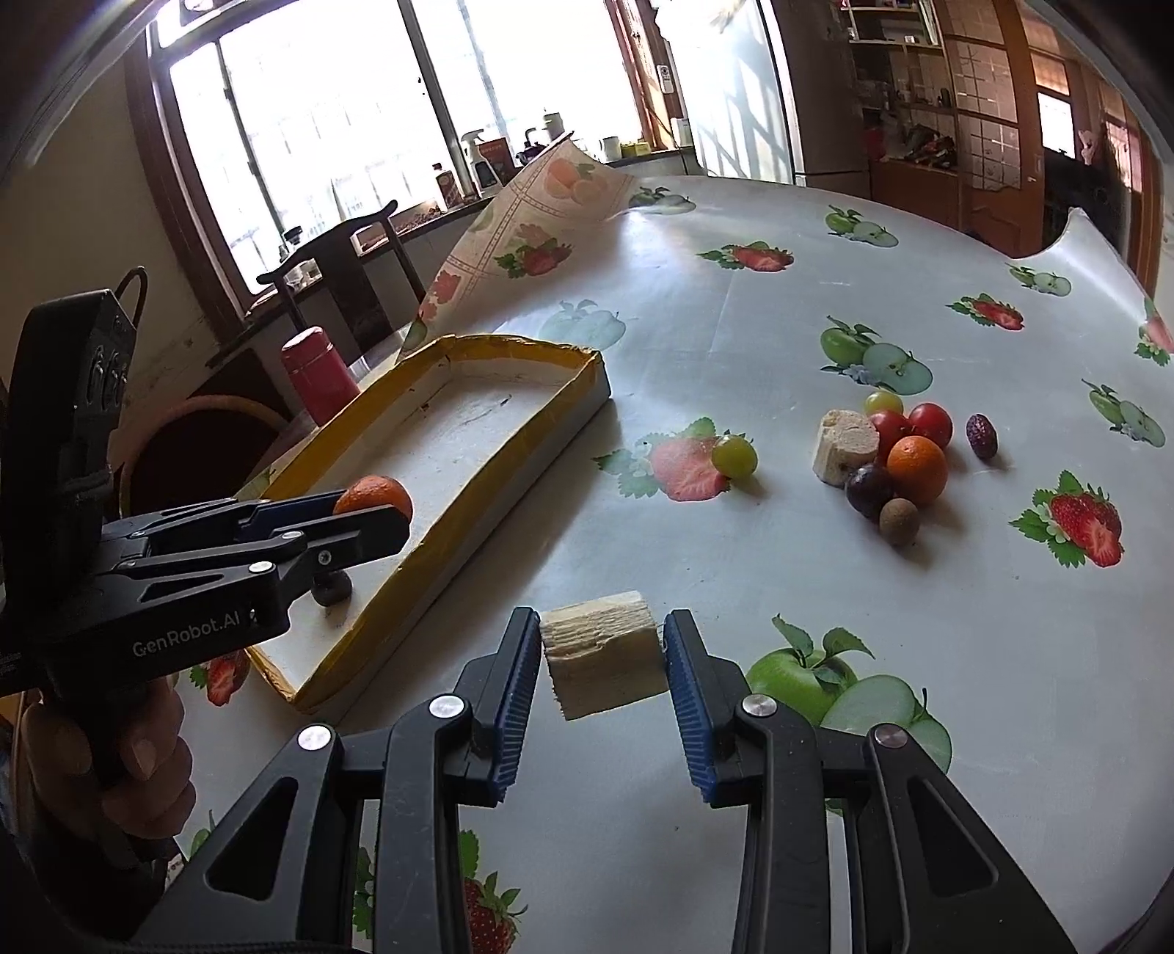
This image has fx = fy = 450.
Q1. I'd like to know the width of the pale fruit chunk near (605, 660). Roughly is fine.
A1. Maybe 1 inch.

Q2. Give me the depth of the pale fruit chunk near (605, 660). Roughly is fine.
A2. Estimated at 4 inches.

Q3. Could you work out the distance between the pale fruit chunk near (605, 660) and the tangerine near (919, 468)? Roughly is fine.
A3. 7 inches

